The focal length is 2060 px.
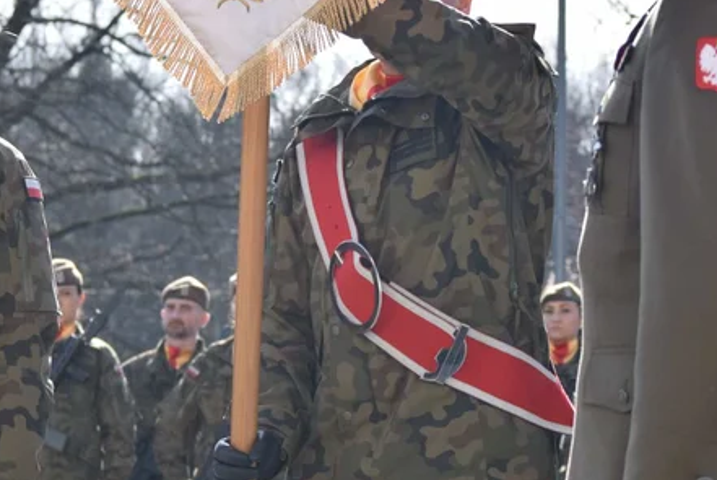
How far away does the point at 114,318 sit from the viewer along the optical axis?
4021 centimetres

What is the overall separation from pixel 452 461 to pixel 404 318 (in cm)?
36

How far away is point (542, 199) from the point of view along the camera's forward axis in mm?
5052

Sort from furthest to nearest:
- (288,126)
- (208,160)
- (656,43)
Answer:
(288,126) → (208,160) → (656,43)

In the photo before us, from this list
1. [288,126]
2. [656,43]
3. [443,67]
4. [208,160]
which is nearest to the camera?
[656,43]

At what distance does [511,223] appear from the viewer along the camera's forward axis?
4953 millimetres

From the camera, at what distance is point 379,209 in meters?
4.94

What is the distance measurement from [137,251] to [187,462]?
54.5 feet

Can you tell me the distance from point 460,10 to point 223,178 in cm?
1840

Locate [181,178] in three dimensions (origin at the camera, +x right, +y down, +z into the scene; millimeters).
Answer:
(-1985, -693, 23065)

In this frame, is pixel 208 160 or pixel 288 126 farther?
pixel 288 126

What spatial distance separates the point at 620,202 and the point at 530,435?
1.26 meters

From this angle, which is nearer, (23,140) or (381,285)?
(381,285)

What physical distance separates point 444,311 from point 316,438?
0.43m

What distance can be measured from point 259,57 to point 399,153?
411 millimetres

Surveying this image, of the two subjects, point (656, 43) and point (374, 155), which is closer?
point (656, 43)

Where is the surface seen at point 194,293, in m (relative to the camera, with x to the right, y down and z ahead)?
(-0.98, 0.32, 12.35)

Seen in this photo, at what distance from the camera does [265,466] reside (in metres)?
4.73

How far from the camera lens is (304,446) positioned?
4925 mm

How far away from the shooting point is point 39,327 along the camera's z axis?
5.15 m

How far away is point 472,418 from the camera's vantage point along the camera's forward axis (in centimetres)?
475

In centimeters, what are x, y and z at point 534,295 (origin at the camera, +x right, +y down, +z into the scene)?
(42, 13, 497)

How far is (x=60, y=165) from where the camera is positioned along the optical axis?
24.3 metres
